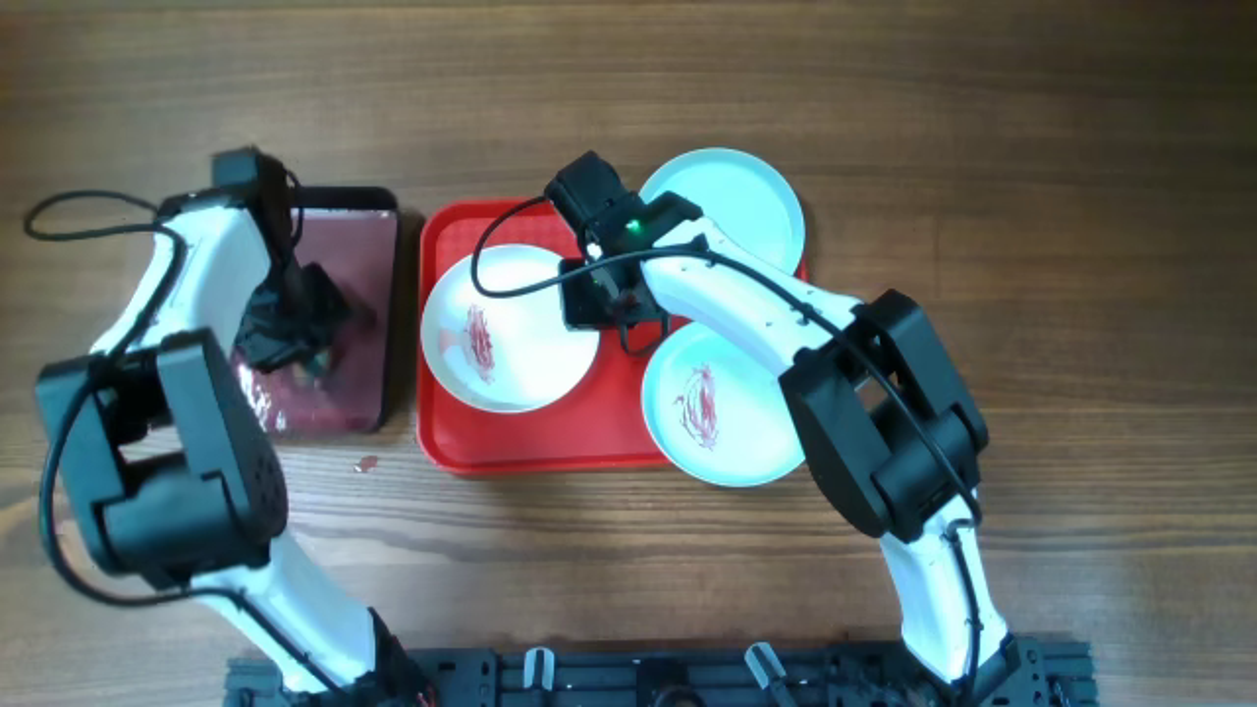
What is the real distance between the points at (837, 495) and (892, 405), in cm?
6.5
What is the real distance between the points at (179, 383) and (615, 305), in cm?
40.2
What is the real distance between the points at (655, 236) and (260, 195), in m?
0.297
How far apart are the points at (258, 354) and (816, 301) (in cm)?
51.5
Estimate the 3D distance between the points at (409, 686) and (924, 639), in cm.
40.2
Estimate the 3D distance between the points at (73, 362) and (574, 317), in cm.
43.4
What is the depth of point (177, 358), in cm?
47.2
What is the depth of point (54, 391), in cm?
46.8
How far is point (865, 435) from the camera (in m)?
0.511
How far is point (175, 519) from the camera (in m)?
0.482
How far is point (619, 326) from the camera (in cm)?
85.0
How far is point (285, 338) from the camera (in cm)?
80.5
